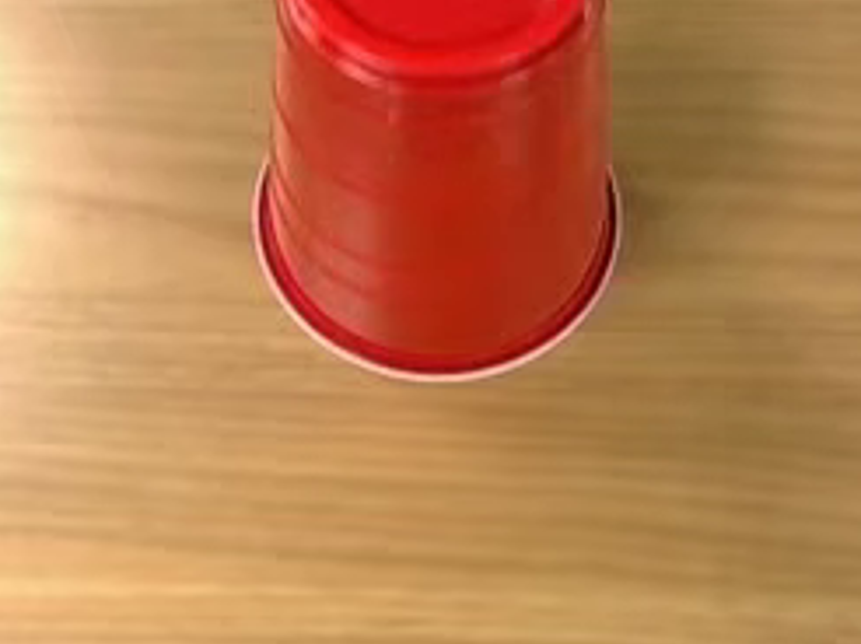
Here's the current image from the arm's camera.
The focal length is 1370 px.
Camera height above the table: 32.8 cm
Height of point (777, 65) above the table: 0.0 cm
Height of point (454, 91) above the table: 10.7 cm
